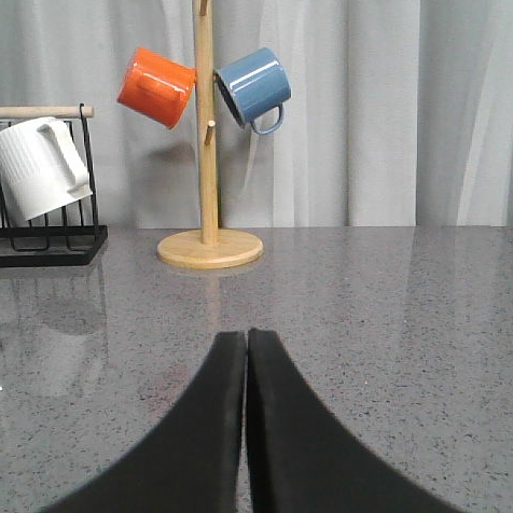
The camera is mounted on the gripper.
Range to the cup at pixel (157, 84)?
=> Roughly 604 mm.
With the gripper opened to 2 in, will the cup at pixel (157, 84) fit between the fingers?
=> no
